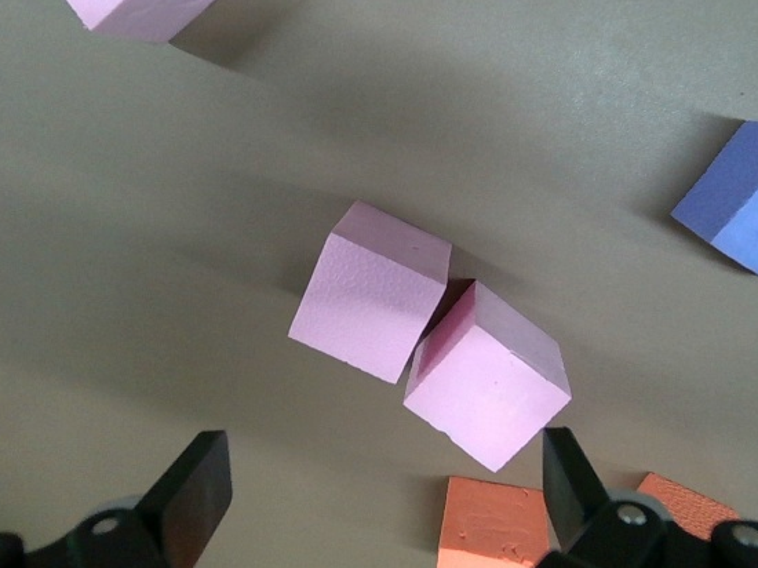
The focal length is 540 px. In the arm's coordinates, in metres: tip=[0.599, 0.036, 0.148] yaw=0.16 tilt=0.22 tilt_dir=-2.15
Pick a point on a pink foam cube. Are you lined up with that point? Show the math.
Pink foam cube: pixel (378, 284)
Going straight down, the gripper lands at: (424, 317)
Gap right in the image ≈ -0.022 m
Gap up in the image ≈ 0.016 m
Image right, in the arm's axes = (cos(yaw), sin(yaw)) = (cos(0.16), sin(0.16)) = (0.987, 0.159)
Image up, in the arm's axes = (-sin(yaw), cos(yaw)) = (-0.159, 0.987)
Move = gap right × image right + gap up × image up = -0.022 × (0.987, 0.159) + 0.016 × (-0.159, 0.987) = (-0.024, 0.012) m
Goal = tip + move = (0.599, 0.036) + (-0.024, 0.012) = (0.575, 0.048) m
Distance to move = √((-0.024)² + 0.012²) = 0.027 m
Lined up (within 0.02 m)? 0.027 ≥ 0.02, so no
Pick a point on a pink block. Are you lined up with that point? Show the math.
Pink block: pixel (488, 383)
Going straight down, the gripper lands at: (424, 317)
Gap right in the image ≈ 0.030 m
Gap up in the image ≈ -0.035 m
Image right, in the arm's axes = (cos(yaw), sin(yaw)) = (cos(0.16), sin(0.16)) = (0.987, 0.159)
Image up, in the arm's axes = (-sin(yaw), cos(yaw)) = (-0.159, 0.987)
Move = gap right × image right + gap up × image up = 0.030 × (0.987, 0.159) + (-0.035) × (-0.159, 0.987) = (0.035, -0.030) m
Goal = tip + move = (0.599, 0.036) + (0.035, -0.030) = (0.634, 0.006) m
Distance to move = √(0.035² + (-0.030)²) = 0.046 m
Lined up (within 0.02 m)? 0.046 ≥ 0.02, so no
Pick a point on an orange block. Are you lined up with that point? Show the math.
Orange block: pixel (494, 530)
Going straight down, the gripper lands at: (424, 317)
Gap right in the image ≈ 0.035 m
Gap up in the image ≈ -0.144 m
Image right, in the arm's axes = (cos(yaw), sin(yaw)) = (cos(0.16), sin(0.16)) = (0.987, 0.159)
Image up, in the arm's axes = (-sin(yaw), cos(yaw)) = (-0.159, 0.987)
Move = gap right × image right + gap up × image up = 0.035 × (0.987, 0.159) + (-0.144) × (-0.159, 0.987) = (0.057, -0.137) m
Goal = tip + move = (0.599, 0.036) + (0.057, -0.137) = (0.656, -0.101) m
Distance to move = √(0.057² + (-0.137)²) = 0.148 m
Lined up (within 0.02 m)? 0.148 ≥ 0.02, so no
